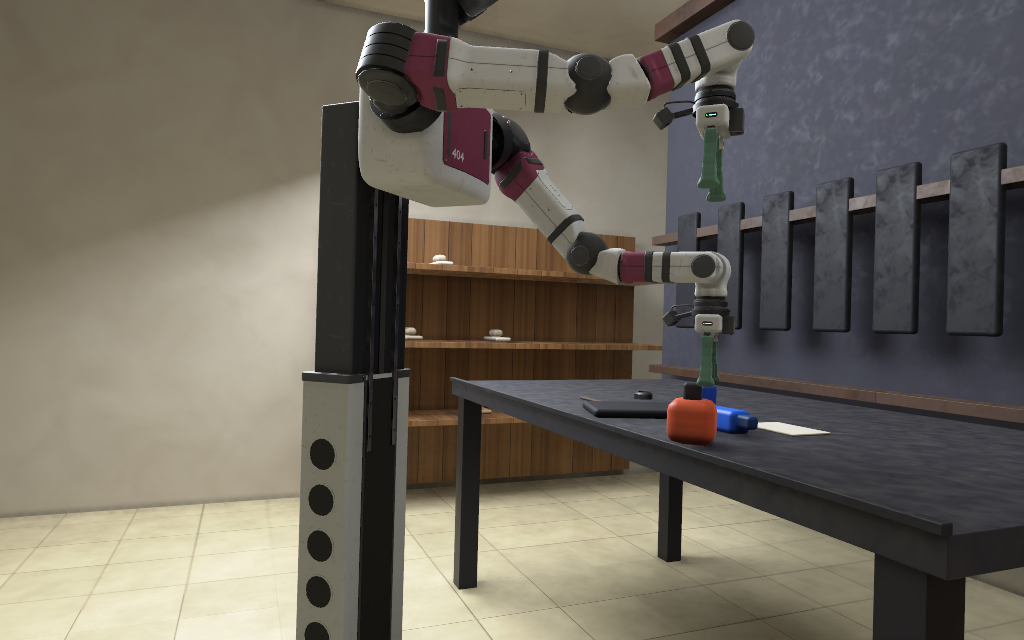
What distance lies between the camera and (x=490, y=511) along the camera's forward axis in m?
3.412

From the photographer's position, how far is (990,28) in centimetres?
185.2

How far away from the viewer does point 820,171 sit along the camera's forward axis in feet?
7.840

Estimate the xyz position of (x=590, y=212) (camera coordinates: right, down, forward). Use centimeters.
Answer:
(50.3, -68.8, 424.2)

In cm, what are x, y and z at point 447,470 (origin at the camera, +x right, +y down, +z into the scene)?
(-37.2, 86.9, 382.3)

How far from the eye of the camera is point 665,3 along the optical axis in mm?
3534

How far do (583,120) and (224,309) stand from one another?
7.957ft

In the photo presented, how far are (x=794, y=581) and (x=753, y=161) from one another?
1673mm

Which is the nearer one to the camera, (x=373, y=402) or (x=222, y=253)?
(x=373, y=402)

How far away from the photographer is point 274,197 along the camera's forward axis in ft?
11.577

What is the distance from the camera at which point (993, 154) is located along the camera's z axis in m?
1.707

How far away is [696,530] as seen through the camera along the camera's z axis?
318.7 centimetres

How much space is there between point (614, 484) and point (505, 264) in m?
1.502

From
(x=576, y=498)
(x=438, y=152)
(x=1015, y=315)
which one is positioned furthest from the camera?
(x=576, y=498)

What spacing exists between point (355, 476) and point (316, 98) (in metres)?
2.957

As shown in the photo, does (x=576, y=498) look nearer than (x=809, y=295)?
No

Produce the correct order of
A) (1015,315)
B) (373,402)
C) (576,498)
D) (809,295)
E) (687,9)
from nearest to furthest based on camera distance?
(373,402), (1015,315), (809,295), (687,9), (576,498)

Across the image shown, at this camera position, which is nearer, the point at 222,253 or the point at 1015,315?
the point at 1015,315

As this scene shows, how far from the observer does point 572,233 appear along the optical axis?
1.309 metres

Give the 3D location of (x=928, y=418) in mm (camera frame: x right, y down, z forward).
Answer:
(1107, 262, 1760)

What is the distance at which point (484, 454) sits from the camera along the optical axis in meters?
3.907

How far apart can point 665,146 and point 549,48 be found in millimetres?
1009

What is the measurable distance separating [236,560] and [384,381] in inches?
72.15
